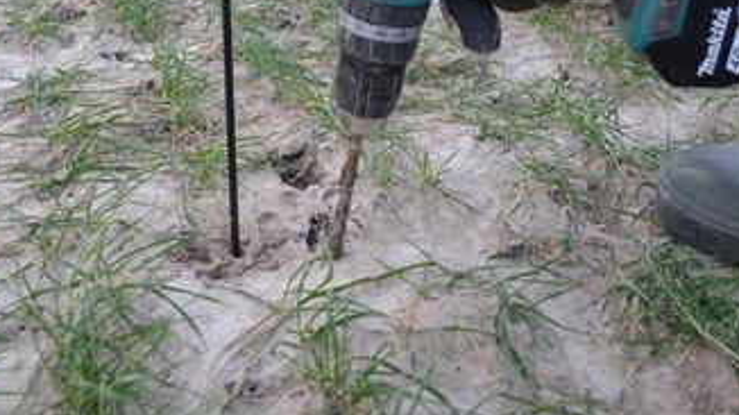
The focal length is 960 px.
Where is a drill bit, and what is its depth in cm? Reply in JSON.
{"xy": [345, 196], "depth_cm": 60.4}
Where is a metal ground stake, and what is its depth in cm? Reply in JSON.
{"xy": [227, 12], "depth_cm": 58.8}
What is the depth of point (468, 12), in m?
0.582
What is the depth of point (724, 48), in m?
0.544
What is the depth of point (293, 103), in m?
0.809
